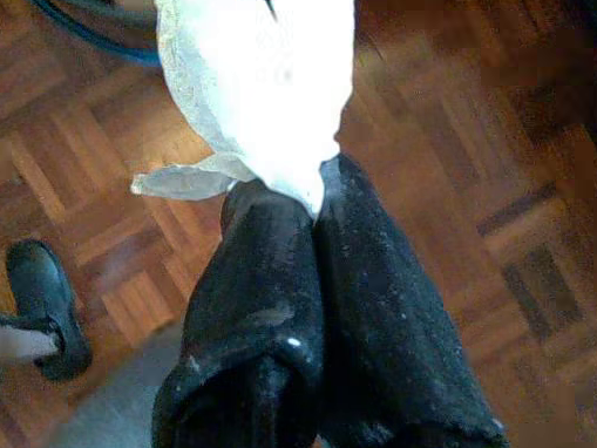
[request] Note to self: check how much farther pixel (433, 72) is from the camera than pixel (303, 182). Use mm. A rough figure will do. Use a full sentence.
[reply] The extra depth of pixel (433, 72) over pixel (303, 182) is 562 mm.
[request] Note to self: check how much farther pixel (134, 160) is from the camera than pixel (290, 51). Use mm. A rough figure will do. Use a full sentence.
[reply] The extra depth of pixel (134, 160) over pixel (290, 51) is 537 mm.
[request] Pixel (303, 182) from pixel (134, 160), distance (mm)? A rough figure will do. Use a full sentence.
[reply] The Euclidean distance from pixel (303, 182) to pixel (134, 160) measures 596 mm.
